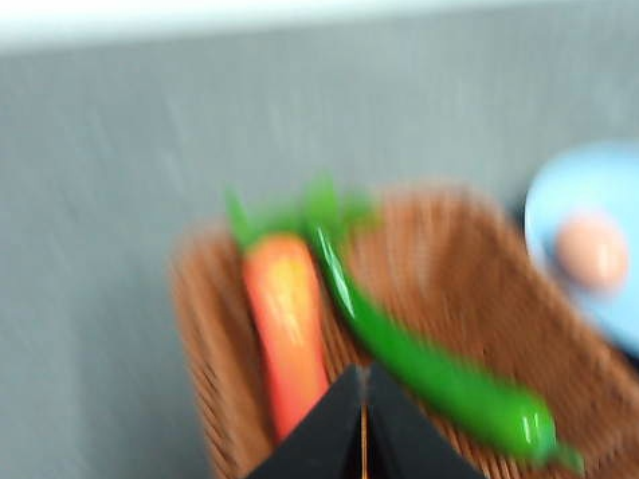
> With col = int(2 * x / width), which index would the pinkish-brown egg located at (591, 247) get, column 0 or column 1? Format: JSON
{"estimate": "column 1"}
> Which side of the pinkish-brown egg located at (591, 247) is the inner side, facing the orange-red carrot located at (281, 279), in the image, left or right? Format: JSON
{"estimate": "left"}
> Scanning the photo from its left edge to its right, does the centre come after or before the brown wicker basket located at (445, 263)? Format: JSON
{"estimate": "before"}
